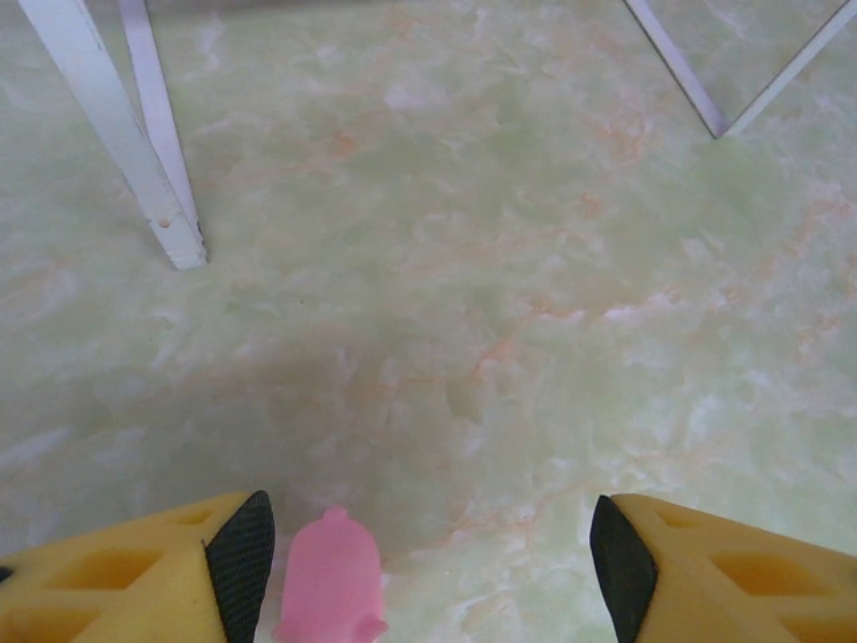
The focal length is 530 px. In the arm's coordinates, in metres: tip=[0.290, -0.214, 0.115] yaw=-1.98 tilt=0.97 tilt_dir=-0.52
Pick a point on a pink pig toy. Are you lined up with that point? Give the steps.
Pink pig toy: at (331, 592)
Spot straight below the gripper: (387, 527)
Offset right in the picture ≈ -0.017 m
Offset up in the picture ≈ -0.021 m
Picture right, in the arm's axes = (cos(yaw), sin(yaw)) = (cos(-1.98), sin(-1.98)) = (-0.398, -0.917)
Picture up, in the arm's axes = (-sin(yaw), cos(yaw)) = (0.917, -0.398)
Move = offset right × picture right + offset up × picture up = -0.017 × (-0.398, -0.917) + (-0.021) × (0.917, -0.398) = (-0.012, 0.024) m
Target = tip + move = (0.290, -0.214) + (-0.012, 0.024) = (0.278, -0.190) m
Distance to move = √((-0.012)² + 0.024²) = 0.027 m
Lined up (within 0.02 m)? 0.027 ≥ 0.02, so no
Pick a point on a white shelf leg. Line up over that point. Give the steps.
White shelf leg: at (63, 23)
Spot straight below the gripper: (387, 527)
Offset right in the picture ≈ -0.085 m
Offset up in the picture ≈ 0.091 m
Picture right, in the arm's axes = (cos(yaw), sin(yaw)) = (cos(-1.98), sin(-1.98)) = (-0.398, -0.917)
Picture up, in the arm's axes = (-sin(yaw), cos(yaw)) = (0.917, -0.398)
Move = offset right × picture right + offset up × picture up = -0.085 × (-0.398, -0.917) + 0.091 × (0.917, -0.398) = (0.117, 0.042) m
Target = tip + move = (0.290, -0.214) + (0.117, 0.042) = (0.407, -0.172) m
Distance to move = √(0.117² + 0.042²) = 0.124 m
Already lined up (within 0.02 m)? 0.124 ≥ 0.02, so no
